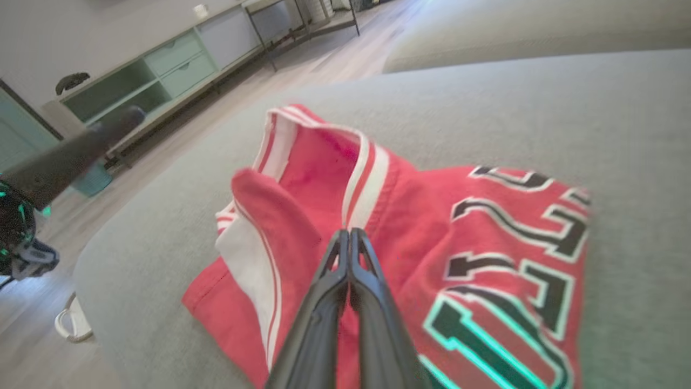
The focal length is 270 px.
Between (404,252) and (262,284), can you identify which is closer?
(404,252)

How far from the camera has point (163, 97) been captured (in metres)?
1.879

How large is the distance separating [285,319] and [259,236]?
0.156 feet

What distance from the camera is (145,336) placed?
22.4 cm

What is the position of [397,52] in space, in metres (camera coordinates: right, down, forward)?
(0.109, -0.345, 0.555)

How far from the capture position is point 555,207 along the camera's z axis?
12.2 centimetres

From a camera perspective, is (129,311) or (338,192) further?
(129,311)

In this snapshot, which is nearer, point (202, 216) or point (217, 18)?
point (202, 216)

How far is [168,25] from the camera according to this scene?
77.11 inches

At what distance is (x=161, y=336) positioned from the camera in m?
0.215

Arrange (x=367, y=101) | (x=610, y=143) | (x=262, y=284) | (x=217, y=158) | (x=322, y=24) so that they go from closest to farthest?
(x=262, y=284)
(x=610, y=143)
(x=367, y=101)
(x=217, y=158)
(x=322, y=24)

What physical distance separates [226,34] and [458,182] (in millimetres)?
2635

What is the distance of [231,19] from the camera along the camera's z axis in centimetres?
210.4

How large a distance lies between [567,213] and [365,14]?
3.148 meters

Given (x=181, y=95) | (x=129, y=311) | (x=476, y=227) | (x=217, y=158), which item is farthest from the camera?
(x=181, y=95)

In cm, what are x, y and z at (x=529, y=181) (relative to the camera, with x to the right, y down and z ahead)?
(9.2, -1.7, 13.2)

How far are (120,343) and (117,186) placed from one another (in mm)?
1829

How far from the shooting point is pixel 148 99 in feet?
6.034

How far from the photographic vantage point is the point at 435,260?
10.8 cm

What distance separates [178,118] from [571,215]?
2.635 m

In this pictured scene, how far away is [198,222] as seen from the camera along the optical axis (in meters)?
0.281

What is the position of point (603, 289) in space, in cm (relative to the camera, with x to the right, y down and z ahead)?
(11.9, 3.4, 11.8)

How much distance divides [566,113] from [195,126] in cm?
211.9
